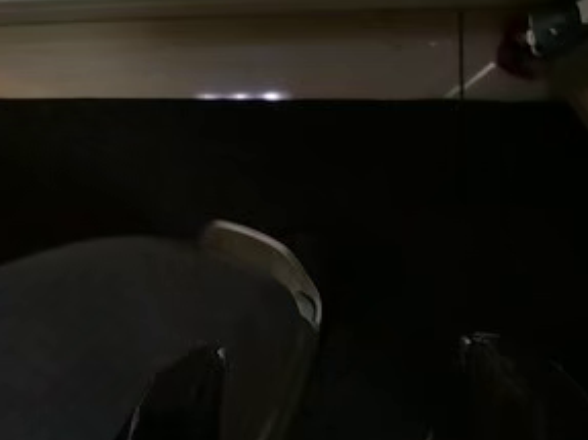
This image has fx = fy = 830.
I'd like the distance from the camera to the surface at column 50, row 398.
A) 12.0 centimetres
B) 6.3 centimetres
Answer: A
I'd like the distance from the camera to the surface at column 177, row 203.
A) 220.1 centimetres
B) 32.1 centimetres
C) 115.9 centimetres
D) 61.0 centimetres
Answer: D
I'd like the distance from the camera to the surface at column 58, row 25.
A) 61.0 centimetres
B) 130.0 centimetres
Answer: A
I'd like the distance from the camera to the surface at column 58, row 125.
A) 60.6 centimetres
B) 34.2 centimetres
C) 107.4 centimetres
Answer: A
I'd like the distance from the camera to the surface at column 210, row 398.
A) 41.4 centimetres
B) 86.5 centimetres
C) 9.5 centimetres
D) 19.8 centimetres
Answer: C
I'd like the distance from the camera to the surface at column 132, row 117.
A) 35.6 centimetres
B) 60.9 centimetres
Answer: B
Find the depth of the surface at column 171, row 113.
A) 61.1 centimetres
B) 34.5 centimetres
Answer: A
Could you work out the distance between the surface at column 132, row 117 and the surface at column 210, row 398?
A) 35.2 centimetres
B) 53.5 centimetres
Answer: B
